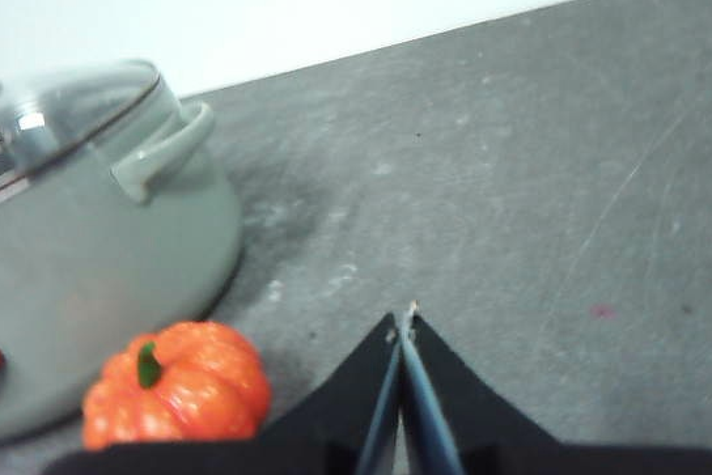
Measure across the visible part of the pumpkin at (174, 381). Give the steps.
Real span: about 8.0 cm
Edges: (91, 388), (264, 375)
Span in pixels = sqrt((264 - 91)^2 + (388 - 375)^2) = 173 px
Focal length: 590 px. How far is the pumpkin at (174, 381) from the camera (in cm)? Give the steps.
Depth = focal length * real span / span in pixels = 590 * 8.0 / 173 = 27.3 cm
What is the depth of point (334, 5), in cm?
77.1
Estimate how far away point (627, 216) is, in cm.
34.1
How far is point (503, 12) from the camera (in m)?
0.738
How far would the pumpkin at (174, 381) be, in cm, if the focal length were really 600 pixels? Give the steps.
Depth = focal length * real span / span in pixels = 600 * 8.0 / 173 = 27.7 cm
